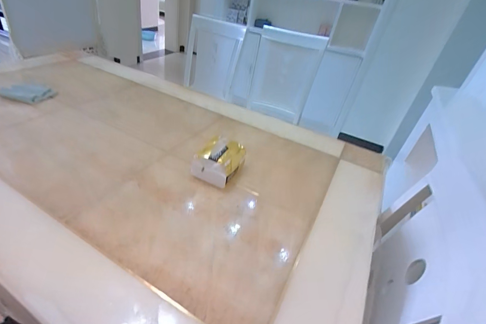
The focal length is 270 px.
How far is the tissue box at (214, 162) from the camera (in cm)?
66.5
